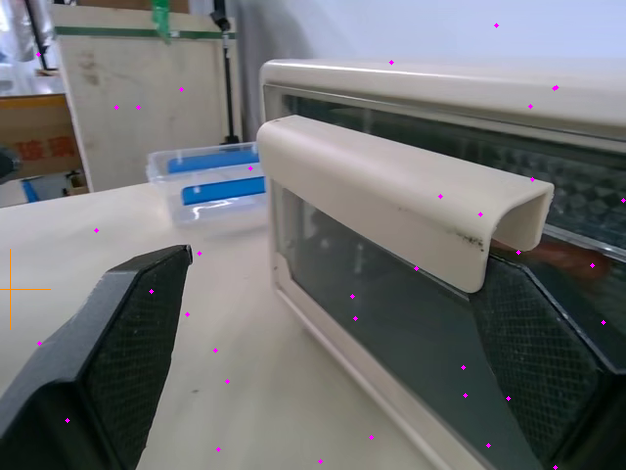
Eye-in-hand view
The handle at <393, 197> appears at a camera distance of eleven centimetres.
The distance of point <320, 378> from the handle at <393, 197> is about twenty-one centimetres.
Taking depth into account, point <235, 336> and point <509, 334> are twenty-seven centimetres apart.
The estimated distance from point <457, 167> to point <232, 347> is twenty-five centimetres.
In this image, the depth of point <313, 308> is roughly twenty-seven centimetres.
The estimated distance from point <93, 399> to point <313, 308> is twenty-two centimetres.
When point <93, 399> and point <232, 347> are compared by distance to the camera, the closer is point <93, 399>.
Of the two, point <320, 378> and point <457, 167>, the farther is point <320, 378>.
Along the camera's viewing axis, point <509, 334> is eight centimetres out.
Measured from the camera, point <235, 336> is thirty-two centimetres away.
